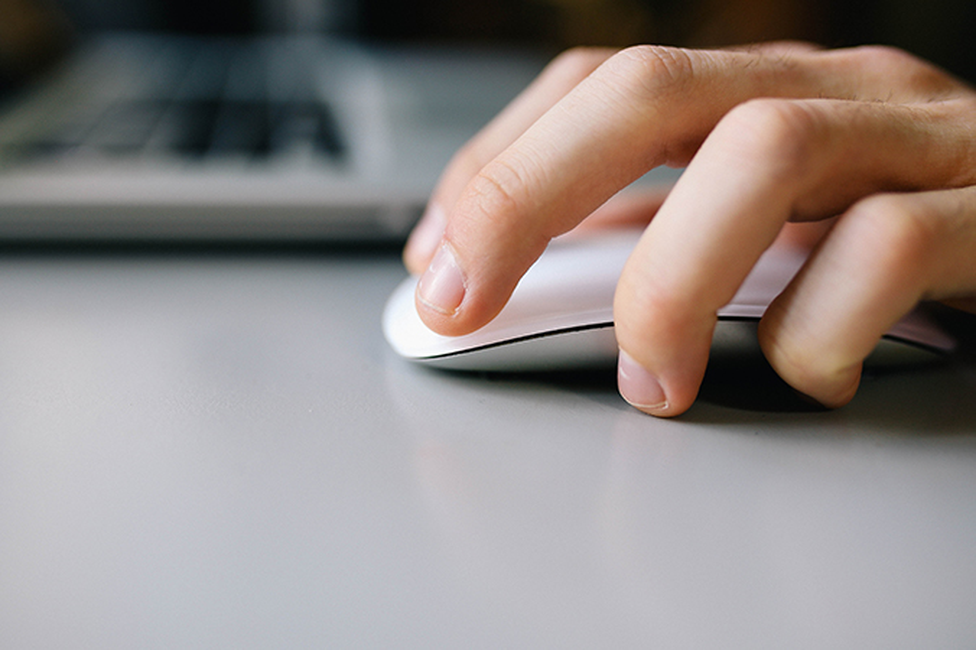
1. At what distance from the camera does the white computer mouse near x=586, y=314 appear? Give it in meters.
0.168 m
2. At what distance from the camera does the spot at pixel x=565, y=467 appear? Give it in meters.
0.146 m
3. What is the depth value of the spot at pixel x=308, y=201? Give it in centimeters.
22.2 cm
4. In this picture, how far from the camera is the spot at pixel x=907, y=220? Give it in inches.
5.9 in
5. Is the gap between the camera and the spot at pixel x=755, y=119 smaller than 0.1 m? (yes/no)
no
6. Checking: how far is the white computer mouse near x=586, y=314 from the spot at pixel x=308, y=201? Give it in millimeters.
87 mm
